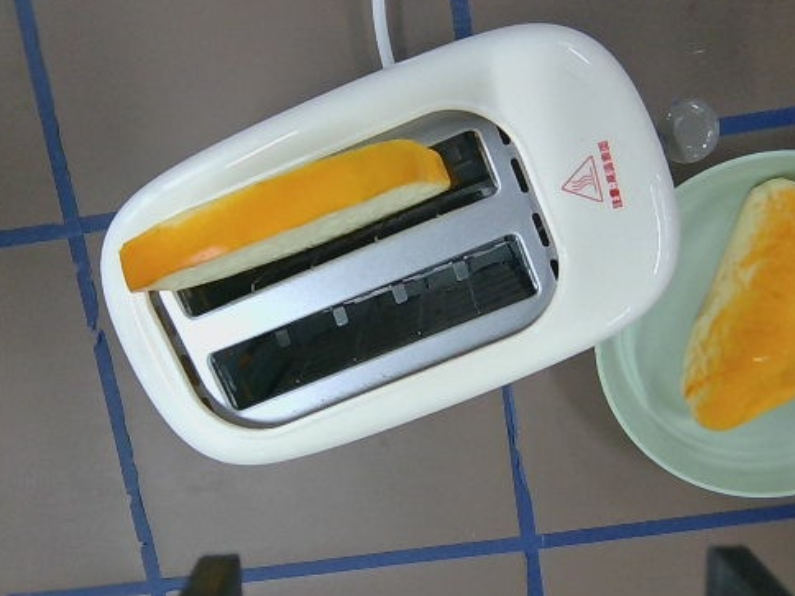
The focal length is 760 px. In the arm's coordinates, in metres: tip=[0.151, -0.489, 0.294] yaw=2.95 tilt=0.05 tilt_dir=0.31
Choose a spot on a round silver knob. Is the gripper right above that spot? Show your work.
Round silver knob: at (690, 128)
Where the gripper would land: (459, 391)
Error right in the picture: about 0.091 m
Error up in the picture: about 0.100 m
Picture right, in the arm's axes = (cos(yaw), sin(yaw)) = (cos(2.95), sin(2.95)) = (-0.982, 0.190)
Picture up, in the arm's axes = (-sin(yaw), cos(yaw)) = (-0.190, -0.982)
Move = error right * picture right + error up * picture up = 0.091 * (-0.982, 0.190) + 0.100 * (-0.190, -0.982) = (-0.108, -0.081) m
Goal = tip + move = (0.151, -0.489) + (-0.108, -0.081) = (0.043, -0.570) m
Distance to move = sqrt((-0.108)^2 + (-0.081)^2) = 0.135 m
Lined up (within 0.02 m)? 0.135 >= 0.02, so no
